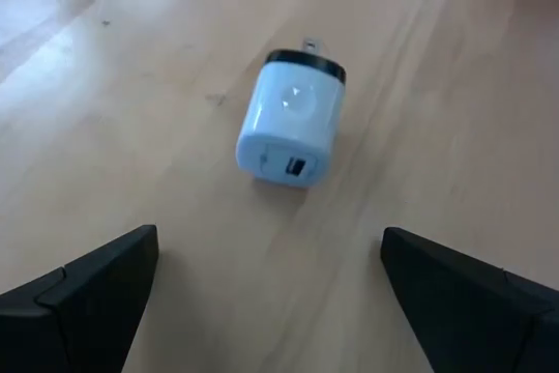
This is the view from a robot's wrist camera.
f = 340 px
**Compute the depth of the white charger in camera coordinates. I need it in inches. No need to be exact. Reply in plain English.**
The camera is 4 in from the white charger.

